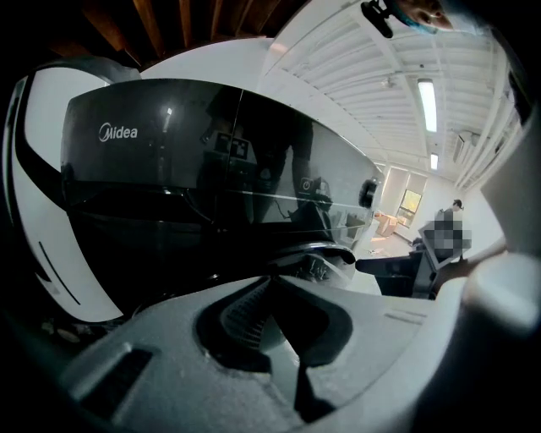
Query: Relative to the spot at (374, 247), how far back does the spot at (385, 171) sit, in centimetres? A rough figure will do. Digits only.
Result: 146
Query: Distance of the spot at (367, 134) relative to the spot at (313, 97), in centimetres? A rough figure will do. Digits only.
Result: 216
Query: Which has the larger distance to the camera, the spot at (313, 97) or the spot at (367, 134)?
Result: spot at (367, 134)
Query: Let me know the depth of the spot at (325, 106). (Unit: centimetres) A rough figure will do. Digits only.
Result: 242
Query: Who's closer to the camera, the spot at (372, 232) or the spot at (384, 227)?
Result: spot at (372, 232)
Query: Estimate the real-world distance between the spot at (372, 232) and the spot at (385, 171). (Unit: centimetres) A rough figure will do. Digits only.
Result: 351
